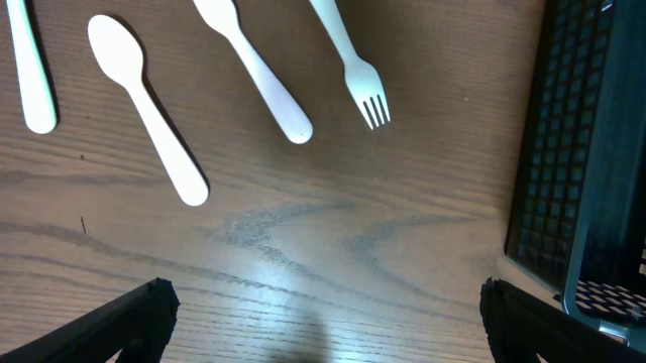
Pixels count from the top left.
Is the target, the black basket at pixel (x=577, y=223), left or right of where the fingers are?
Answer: Right, judging by the image.
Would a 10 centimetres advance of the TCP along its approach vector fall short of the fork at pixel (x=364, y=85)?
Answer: yes
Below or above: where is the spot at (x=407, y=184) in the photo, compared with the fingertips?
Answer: In the photo, the spot at (x=407, y=184) is above the fingertips.
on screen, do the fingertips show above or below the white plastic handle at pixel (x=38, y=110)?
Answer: In the photo, the fingertips are below the white plastic handle at pixel (x=38, y=110).
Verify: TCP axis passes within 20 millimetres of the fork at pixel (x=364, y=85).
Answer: no
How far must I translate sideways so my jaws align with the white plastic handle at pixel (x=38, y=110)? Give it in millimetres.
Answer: About 223 millimetres left, I think.
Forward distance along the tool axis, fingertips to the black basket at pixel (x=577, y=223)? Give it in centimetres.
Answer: About 9.4 centimetres.
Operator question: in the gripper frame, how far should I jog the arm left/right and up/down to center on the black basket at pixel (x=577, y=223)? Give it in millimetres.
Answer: You'd move 152 millimetres right and 36 millimetres down.
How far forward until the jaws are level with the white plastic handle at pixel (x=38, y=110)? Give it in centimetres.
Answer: 18.0 centimetres along the approach axis.
